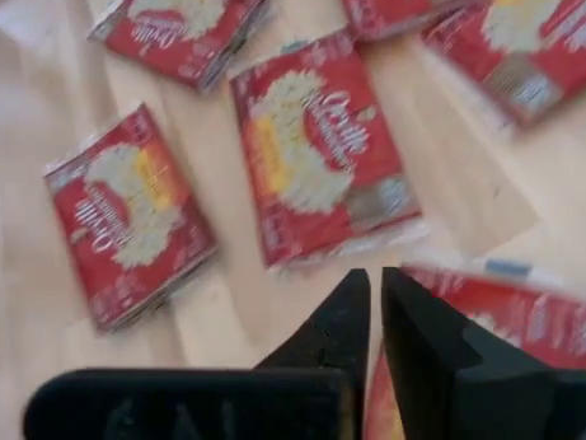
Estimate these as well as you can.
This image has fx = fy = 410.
> Is the red popcorn bag at 140,238 right of the gripper or left of it?
Left, that's it.
> With a tolerance of 0.5 inches, is the gripper pointed at the red packet at 334,199? Write 1 for yes and 0 for no.
0
> How much more must the gripper move forward for its fingers to be level with the red packet at 334,199?
Estimated 6.0 inches.
> How far forward is the red popcorn bag at 140,238, measured from the fingertips along where the gripper points?
Approximately 6.8 inches.
